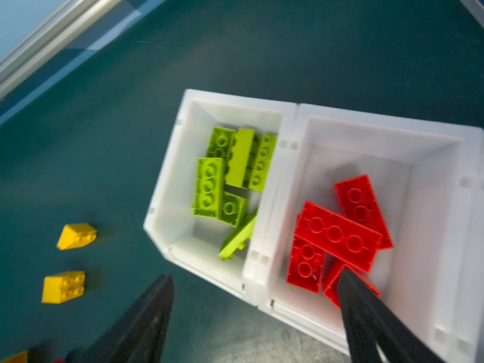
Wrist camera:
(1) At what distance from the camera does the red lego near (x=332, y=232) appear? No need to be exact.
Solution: ~18 centimeters
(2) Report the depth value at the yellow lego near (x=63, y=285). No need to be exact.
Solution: ~29 centimeters
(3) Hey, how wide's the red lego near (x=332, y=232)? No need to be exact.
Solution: ~3 centimeters
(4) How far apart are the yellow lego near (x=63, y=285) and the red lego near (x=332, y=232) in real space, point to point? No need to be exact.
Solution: ~37 centimeters
